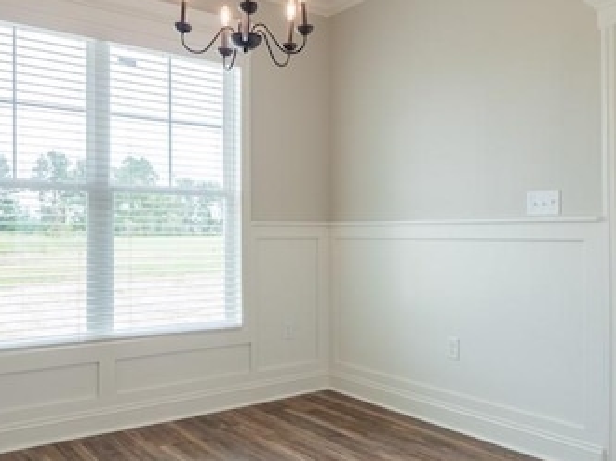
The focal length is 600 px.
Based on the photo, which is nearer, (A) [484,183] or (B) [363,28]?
(A) [484,183]

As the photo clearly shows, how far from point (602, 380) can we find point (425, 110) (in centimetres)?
180

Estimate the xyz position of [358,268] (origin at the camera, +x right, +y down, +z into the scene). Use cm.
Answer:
(34, 27, 422)

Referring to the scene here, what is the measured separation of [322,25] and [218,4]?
2.93ft

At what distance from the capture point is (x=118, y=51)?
3.46 metres

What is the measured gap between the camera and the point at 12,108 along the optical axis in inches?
121

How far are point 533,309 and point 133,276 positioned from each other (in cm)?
225

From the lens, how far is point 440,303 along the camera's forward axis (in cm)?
368

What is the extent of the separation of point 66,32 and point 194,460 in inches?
94.3

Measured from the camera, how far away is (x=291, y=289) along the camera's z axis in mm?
4235

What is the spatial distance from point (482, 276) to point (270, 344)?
151 centimetres

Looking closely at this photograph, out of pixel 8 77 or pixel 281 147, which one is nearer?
pixel 8 77

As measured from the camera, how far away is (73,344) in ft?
10.8

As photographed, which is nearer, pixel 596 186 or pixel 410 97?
pixel 596 186

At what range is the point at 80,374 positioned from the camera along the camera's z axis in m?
3.31

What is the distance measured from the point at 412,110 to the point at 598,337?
1710 mm

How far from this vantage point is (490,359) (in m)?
3.40

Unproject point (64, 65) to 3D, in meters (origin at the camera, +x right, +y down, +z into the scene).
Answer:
(-1.36, -0.92, 3.26)

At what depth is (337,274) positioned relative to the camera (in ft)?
14.4

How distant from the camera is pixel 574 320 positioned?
3.06m

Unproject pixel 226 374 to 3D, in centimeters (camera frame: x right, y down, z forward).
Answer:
(-55, 95, 390)
